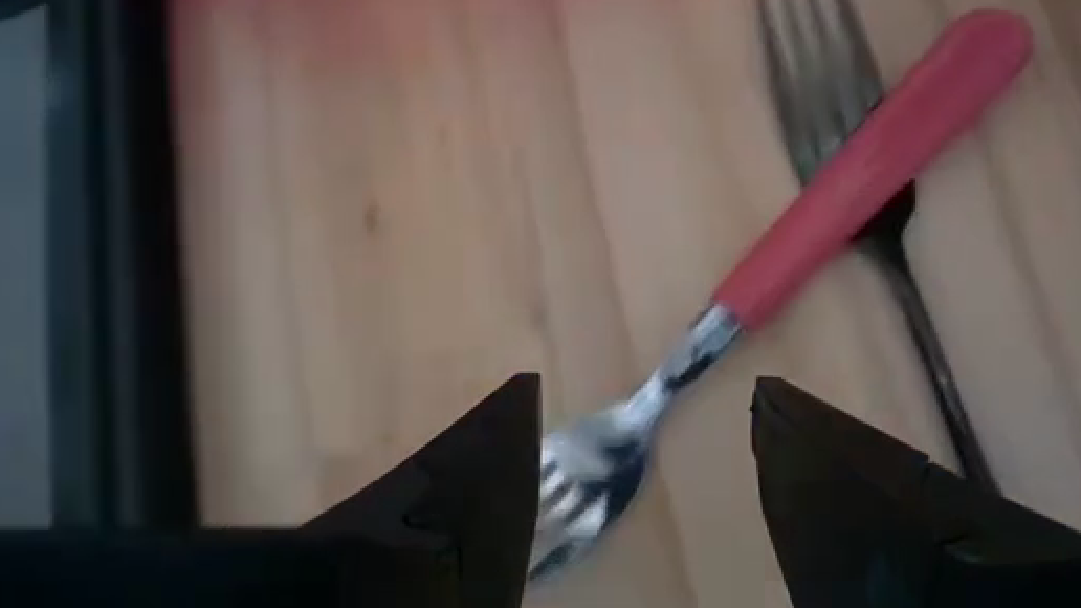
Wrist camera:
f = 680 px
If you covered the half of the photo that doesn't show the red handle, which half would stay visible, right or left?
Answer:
Right
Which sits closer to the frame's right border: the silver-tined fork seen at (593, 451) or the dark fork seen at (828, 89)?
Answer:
The dark fork
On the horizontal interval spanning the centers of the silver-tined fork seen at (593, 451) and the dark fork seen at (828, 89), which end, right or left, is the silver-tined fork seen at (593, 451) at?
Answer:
Left
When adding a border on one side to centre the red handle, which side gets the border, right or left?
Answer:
Right
